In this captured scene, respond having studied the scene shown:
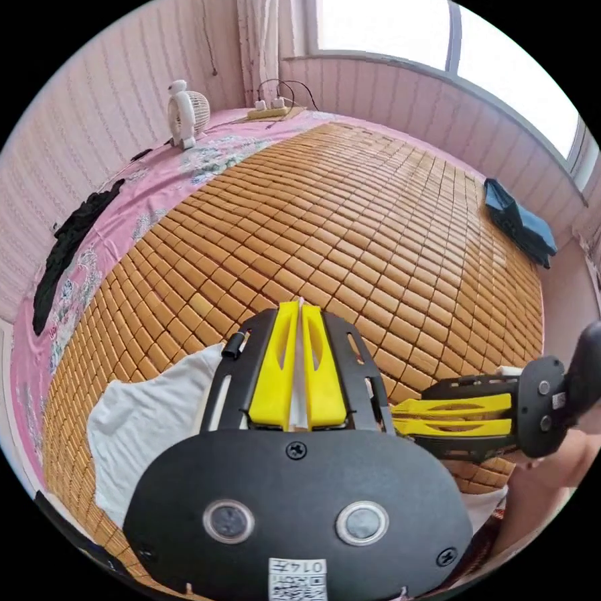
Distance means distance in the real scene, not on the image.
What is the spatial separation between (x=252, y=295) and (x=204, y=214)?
232mm

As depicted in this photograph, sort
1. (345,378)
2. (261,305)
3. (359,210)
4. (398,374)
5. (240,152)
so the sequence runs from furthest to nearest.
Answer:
(240,152) > (359,210) > (261,305) > (398,374) > (345,378)

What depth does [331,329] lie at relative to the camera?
97mm

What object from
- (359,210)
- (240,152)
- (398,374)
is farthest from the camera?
(240,152)

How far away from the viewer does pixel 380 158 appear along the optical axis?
0.433 m

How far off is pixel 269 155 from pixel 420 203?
0.422 metres

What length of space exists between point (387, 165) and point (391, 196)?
164mm

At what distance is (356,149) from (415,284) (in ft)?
1.603

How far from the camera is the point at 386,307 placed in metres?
0.238

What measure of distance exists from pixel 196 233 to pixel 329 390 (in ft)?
1.190

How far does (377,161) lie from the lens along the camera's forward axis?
1.377ft

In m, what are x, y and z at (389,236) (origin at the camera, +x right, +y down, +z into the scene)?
(0.152, -0.110, 0.293)

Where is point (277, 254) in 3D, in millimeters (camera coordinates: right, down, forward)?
(-36, -69, 282)

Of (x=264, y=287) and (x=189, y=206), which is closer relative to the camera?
(x=264, y=287)

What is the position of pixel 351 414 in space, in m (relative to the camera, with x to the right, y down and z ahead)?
(0.018, 0.041, 0.060)

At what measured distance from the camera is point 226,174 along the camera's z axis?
41.2 cm

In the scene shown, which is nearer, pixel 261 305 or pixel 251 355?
pixel 251 355

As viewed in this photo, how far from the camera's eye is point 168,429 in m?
0.171

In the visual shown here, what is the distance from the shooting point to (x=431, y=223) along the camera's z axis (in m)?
0.312

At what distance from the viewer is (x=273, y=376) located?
0.074m

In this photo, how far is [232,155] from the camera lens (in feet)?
1.559
